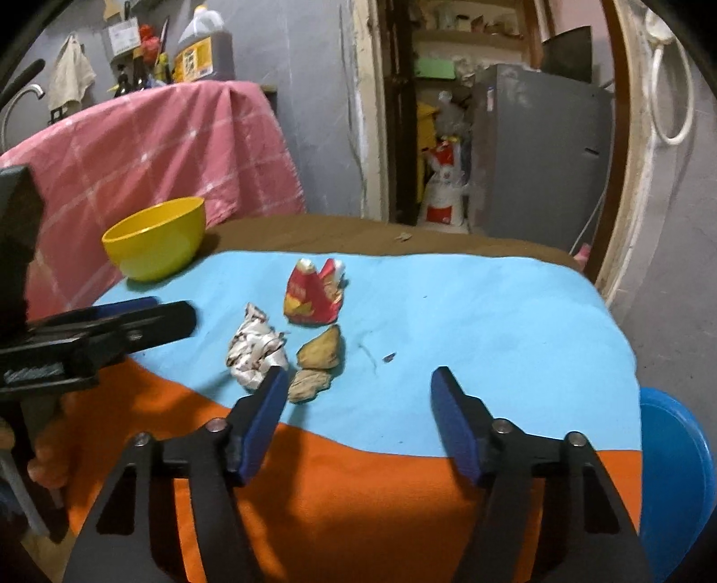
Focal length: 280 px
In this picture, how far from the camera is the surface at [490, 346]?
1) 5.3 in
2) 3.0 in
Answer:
1) 5.3 in
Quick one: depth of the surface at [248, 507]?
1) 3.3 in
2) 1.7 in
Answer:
1) 3.3 in
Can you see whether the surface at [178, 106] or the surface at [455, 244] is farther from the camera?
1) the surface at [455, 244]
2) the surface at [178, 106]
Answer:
2) the surface at [178, 106]
